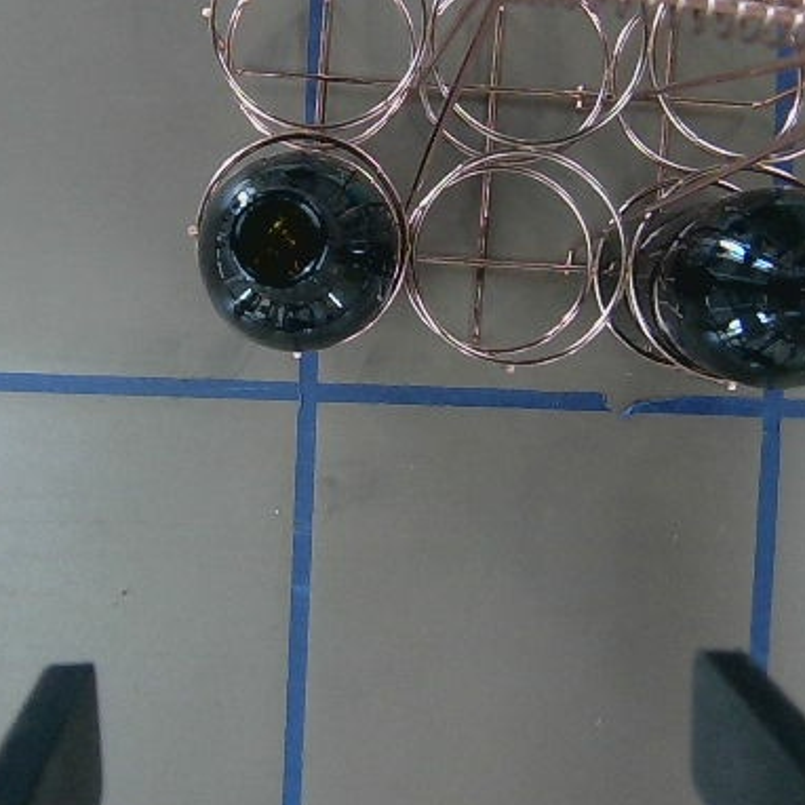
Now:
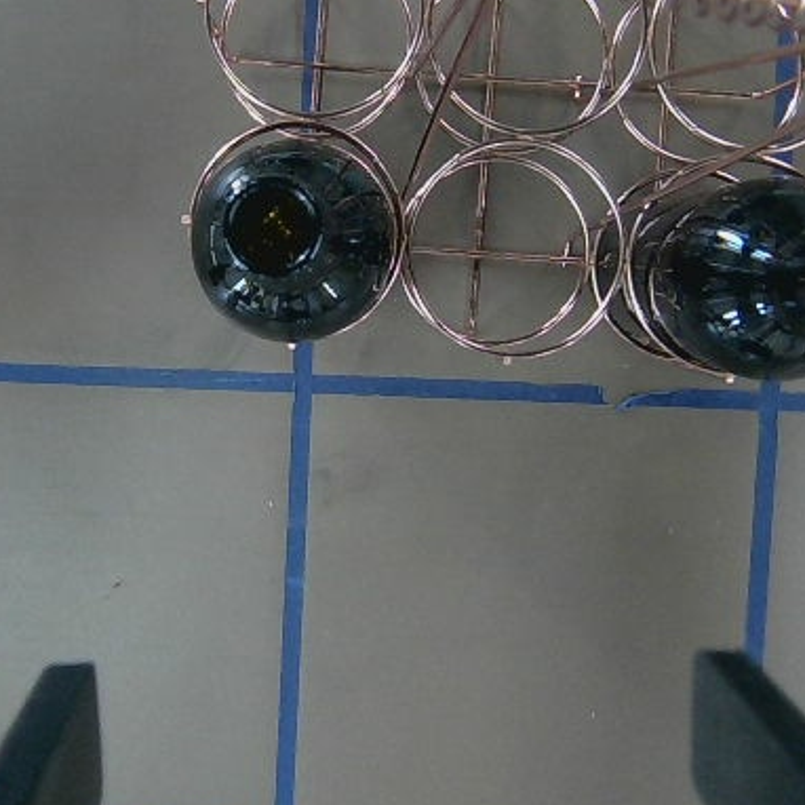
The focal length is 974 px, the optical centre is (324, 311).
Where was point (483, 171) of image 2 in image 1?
[486, 181]
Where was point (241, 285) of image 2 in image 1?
[247, 296]
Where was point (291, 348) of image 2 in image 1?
[297, 357]
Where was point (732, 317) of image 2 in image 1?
[734, 326]
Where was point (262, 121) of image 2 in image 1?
[267, 133]
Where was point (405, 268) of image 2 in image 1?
[409, 278]
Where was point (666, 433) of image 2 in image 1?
[670, 440]
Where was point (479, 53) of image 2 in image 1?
[482, 65]
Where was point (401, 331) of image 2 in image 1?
[405, 340]
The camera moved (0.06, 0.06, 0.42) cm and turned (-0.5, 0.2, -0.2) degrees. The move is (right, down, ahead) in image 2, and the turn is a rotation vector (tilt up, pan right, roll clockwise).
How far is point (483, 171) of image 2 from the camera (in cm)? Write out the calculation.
In image 1: (486, 181)
Lens distortion: small
Without the rotation = (486, 181) rotated by (0.5, -0.2, 0.2) degrees = (483, 173)
Shift in y = 173 - 171 = 2 px, too small to triangulate
Estimated depth ≈ 49.1 cm
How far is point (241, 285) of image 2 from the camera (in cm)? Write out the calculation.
In image 1: (247, 296)
Lens distortion: small
Without the rotation = (247, 296) rotated by (0.5, -0.2, 0.2) degrees = (244, 287)
Shift in x = 244 - 241 = 3 px, too small to triangulate
Estimated depth ≈ 32.9 cm
